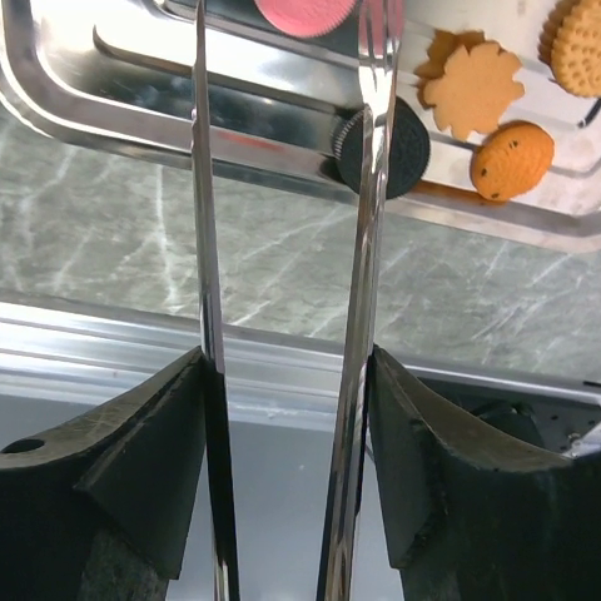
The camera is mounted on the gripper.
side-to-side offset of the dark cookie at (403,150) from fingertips Roughly 5.1cm to the right.
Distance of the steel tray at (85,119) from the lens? The depth is 22.3cm.
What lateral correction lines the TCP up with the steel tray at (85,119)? I'd say 9.7cm to the left.
